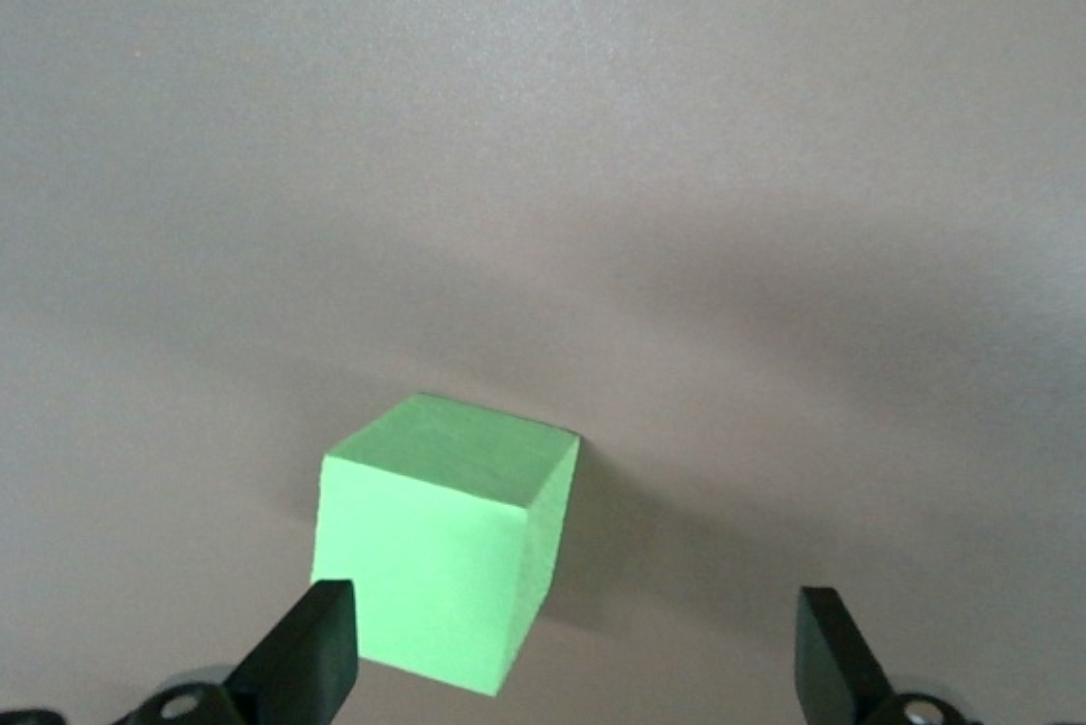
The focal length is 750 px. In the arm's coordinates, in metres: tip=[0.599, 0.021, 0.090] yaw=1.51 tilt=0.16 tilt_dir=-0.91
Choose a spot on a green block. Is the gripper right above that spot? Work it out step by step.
Green block: pixel (445, 497)
Where the gripper would land: (627, 468)
Gap right in the picture: about -0.043 m
Gap up in the picture: about 0.013 m, ignoring height (the point only appears below the landing spot because of the viewpoint)
Picture right, in the arm's axes = (cos(yaw), sin(yaw)) = (cos(1.51), sin(1.51)) = (0.061, 0.998)
Picture up, in the arm's axes = (-sin(yaw), cos(yaw)) = (-0.998, 0.061)
Move = gap right * picture right + gap up * picture up = -0.043 * (0.061, 0.998) + 0.013 * (-0.998, 0.061) = (-0.016, -0.042) m
Goal = tip + move = (0.599, 0.021) + (-0.016, -0.042) = (0.583, -0.021) m
Distance to move = sqrt((-0.016)^2 + (-0.042)^2) = 0.045 m
Lined up (within 0.02 m)? 0.045 >= 0.02, so no
